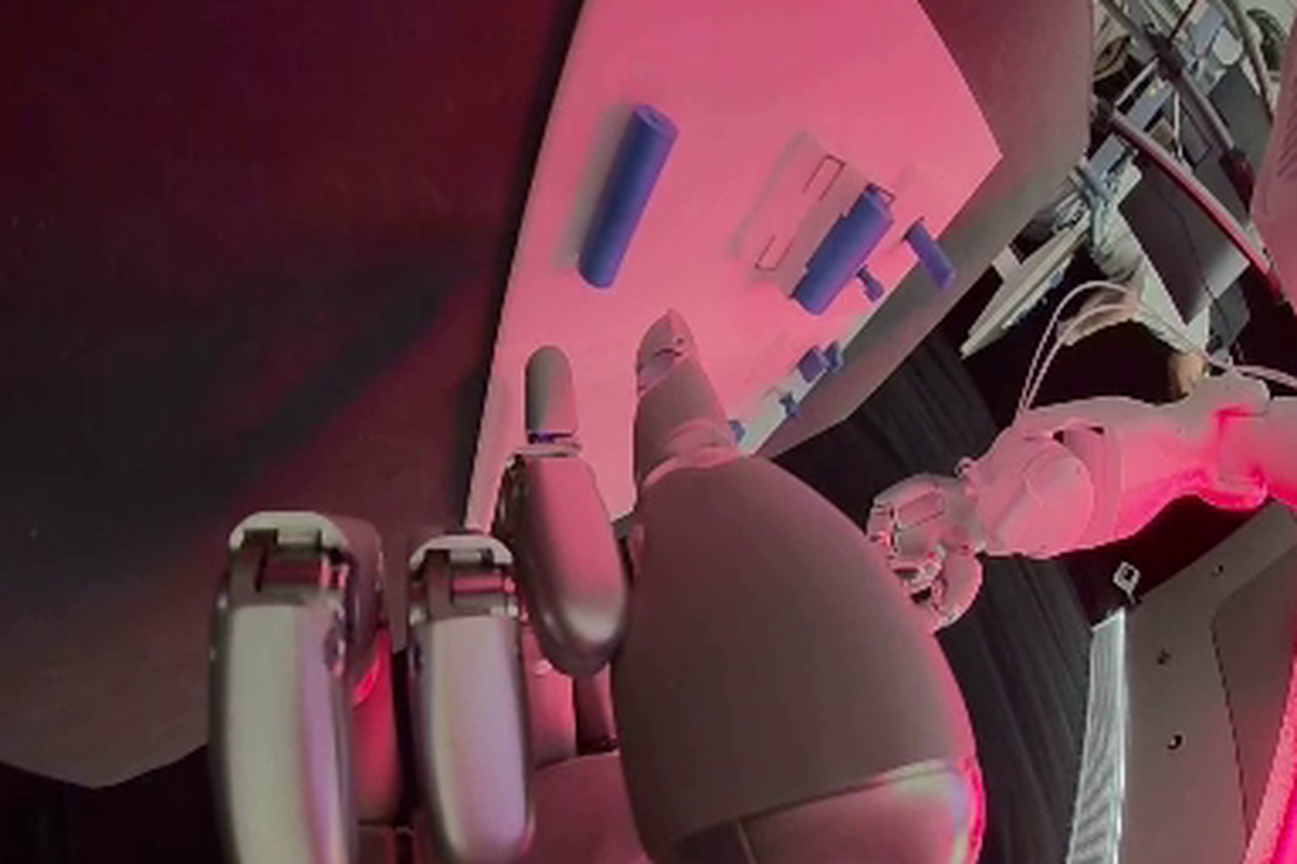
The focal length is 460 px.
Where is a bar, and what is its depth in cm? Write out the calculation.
Location: (628, 194)
Edges: (589, 284), (657, 114)
Size in the image = √((657 − 589)² + (284 − 114)²) = 183 px
True size ≈ 5.0 cm
Distance = focal length × true size / size in the image = 460 × 5.0 / 183 = 12.6 cm
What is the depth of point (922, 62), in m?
0.158
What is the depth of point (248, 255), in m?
0.085
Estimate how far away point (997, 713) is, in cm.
136.7
